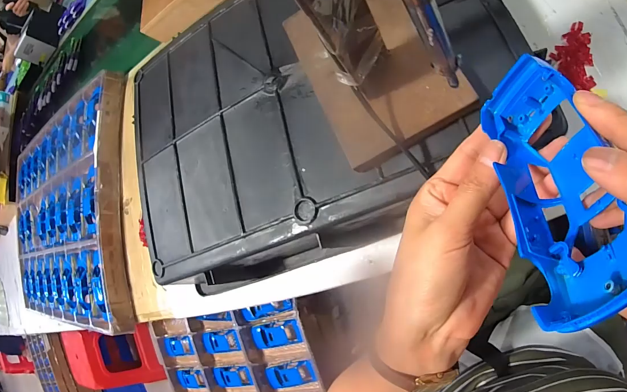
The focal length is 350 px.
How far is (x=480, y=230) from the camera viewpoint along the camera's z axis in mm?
167

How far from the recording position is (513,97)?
0.163 m

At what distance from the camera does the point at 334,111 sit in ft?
0.830

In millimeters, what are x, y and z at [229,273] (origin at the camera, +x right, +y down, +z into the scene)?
(-87, 78, 348)

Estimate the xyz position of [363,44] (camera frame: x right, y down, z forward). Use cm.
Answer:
(2.9, -9.4, 20.3)

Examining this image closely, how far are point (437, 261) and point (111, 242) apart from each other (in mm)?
545

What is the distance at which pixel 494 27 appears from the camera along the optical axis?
0.219 metres

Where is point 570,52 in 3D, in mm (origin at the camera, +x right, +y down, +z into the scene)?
(247, -143, 257)

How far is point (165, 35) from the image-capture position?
1.558 feet

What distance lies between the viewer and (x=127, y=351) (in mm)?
1721

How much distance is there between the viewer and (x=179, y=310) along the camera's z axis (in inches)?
18.66

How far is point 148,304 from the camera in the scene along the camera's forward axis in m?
0.506

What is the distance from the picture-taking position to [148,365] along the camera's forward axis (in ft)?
4.495

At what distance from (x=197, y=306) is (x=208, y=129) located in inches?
10.13

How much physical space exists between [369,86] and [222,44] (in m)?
0.188
